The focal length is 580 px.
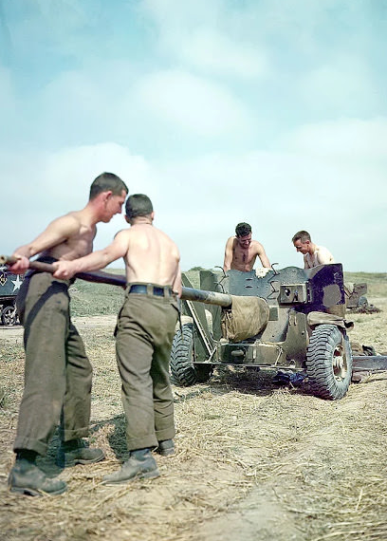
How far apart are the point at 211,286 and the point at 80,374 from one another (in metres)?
3.91

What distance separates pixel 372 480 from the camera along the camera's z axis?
12.6 feet

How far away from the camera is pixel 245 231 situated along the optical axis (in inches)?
316

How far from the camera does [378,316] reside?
20.3 m

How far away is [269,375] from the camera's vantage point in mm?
8827

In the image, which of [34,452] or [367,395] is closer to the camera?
[34,452]

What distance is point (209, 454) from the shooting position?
14.7ft

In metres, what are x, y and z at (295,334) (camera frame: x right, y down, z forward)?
(1.26, 0.79, 7.18)

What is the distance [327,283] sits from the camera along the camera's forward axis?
7.69 metres

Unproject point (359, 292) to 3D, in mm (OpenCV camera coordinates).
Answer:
(4827, 651, 16878)

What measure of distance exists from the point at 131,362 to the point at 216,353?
3.52 m

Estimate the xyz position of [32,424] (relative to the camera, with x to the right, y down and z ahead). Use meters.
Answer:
(-0.97, 0.93, 3.52)

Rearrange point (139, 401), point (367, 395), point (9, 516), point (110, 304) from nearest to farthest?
point (9, 516), point (139, 401), point (367, 395), point (110, 304)

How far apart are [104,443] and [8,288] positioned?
14630mm

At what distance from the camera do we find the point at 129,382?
3911 mm

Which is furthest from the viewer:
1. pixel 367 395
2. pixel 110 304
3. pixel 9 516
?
pixel 110 304

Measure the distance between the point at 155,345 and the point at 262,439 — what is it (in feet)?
5.05

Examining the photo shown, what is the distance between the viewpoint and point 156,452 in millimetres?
4475

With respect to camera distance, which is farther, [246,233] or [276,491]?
[246,233]

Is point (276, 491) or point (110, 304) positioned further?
point (110, 304)

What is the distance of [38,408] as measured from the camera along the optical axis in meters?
3.56

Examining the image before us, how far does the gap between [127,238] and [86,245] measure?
11.3 inches

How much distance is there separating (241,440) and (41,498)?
1.98m
